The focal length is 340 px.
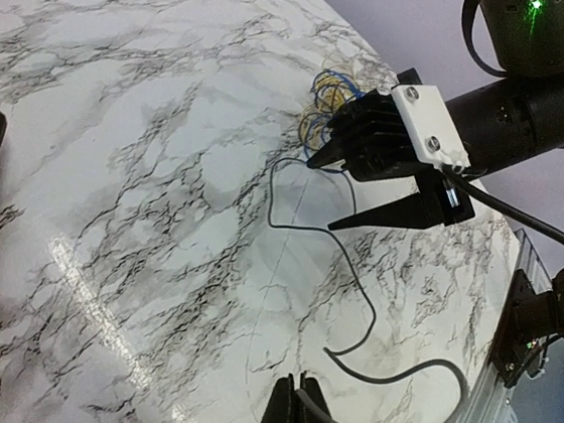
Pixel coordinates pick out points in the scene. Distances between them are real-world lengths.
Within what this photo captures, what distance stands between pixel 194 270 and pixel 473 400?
32.6 centimetres

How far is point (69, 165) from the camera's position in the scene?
216 millimetres

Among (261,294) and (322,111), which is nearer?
(261,294)

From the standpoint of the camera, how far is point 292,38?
42.0 centimetres

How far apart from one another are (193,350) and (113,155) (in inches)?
6.07

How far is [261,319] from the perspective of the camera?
0.774 feet

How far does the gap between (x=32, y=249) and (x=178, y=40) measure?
0.26m

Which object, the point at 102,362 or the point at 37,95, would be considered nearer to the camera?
the point at 102,362

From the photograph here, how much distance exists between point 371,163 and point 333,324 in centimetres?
17.0

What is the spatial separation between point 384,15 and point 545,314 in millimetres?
554

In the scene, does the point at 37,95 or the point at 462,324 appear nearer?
the point at 37,95

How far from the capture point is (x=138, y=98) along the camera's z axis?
0.27 m

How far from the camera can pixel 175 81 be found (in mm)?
296

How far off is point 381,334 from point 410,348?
3.9 cm

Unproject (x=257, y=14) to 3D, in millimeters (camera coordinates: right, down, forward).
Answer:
(-36, -269, 413)

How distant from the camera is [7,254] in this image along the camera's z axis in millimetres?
171

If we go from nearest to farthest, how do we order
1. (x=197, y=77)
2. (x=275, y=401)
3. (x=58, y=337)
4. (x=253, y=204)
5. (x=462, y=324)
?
(x=275, y=401) < (x=58, y=337) < (x=253, y=204) < (x=197, y=77) < (x=462, y=324)

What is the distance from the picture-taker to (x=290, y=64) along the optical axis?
38.9cm

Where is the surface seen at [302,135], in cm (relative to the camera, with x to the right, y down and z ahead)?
(2.1, -7.7, 34.0)

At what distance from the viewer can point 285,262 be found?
26.6 cm

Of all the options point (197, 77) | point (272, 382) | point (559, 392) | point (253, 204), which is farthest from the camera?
point (559, 392)

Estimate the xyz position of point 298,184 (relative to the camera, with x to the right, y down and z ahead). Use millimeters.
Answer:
(15, -24, 309)

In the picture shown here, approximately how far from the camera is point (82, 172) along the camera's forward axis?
0.718 ft
